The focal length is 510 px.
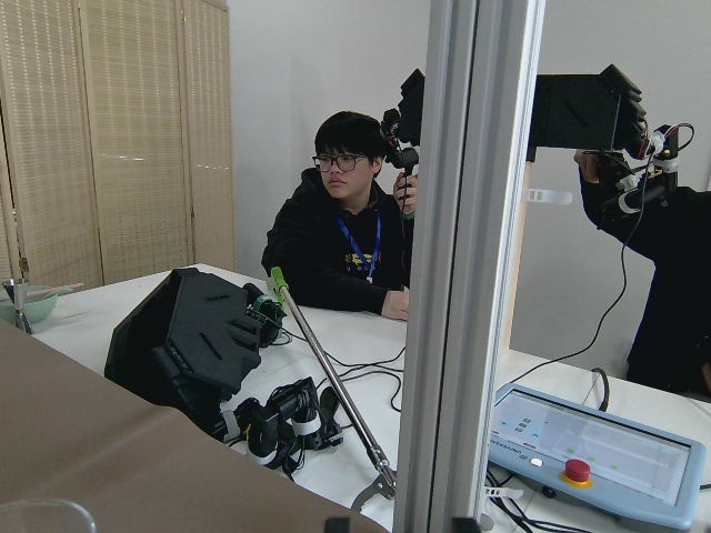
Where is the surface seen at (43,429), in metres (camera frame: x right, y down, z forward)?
(-0.360, 0.189, 0.590)

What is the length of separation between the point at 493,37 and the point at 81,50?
1.906 m

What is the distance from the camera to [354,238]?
1491 mm

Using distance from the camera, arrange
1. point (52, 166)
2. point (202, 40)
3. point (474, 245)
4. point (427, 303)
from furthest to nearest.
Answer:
point (202, 40) > point (52, 166) > point (427, 303) > point (474, 245)

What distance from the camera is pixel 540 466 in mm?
667

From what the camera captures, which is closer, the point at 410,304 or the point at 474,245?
the point at 474,245

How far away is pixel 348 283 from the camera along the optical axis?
1289 millimetres

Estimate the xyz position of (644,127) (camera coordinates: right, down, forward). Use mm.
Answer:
(473, -227, 843)

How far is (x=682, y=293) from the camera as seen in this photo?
1.165 meters

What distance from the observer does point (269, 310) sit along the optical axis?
3.391ft

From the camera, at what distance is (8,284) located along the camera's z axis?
104.1 centimetres

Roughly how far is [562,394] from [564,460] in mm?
250

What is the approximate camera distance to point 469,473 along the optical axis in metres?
0.365

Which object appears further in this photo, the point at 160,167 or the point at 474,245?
the point at 160,167

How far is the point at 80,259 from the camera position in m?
1.858

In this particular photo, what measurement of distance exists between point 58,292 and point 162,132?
3.623ft

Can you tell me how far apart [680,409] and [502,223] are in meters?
0.781

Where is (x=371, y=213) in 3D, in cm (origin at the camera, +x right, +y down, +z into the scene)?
(4.3, -14.9, 149.1)

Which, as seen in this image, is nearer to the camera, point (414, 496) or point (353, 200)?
point (414, 496)

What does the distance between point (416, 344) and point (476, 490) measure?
0.381ft

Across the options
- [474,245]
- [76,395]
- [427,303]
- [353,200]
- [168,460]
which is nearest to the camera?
[474,245]

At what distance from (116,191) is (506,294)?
76.22 inches

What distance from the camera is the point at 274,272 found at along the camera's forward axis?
3.923 ft
